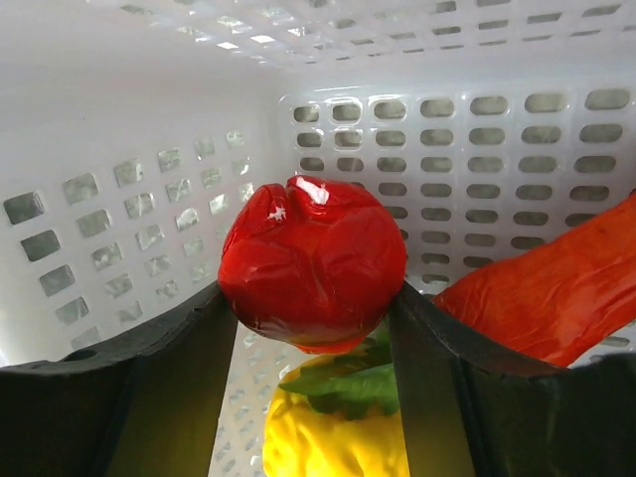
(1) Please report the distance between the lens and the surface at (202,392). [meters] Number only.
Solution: 0.104
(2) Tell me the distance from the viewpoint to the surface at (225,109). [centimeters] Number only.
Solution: 12.6
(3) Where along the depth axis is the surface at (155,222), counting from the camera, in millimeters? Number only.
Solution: 114
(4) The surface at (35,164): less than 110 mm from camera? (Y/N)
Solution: Y
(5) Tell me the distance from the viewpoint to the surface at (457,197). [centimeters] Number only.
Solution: 14.0
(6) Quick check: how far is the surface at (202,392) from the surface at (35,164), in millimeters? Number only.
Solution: 68
